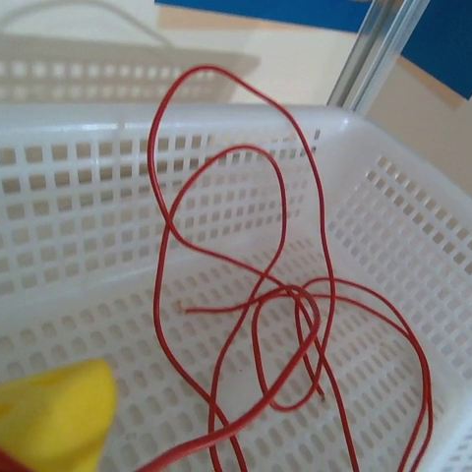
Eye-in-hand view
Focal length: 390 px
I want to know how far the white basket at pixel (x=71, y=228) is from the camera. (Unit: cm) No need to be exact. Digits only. 21
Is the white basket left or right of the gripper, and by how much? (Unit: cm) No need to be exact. left: 12
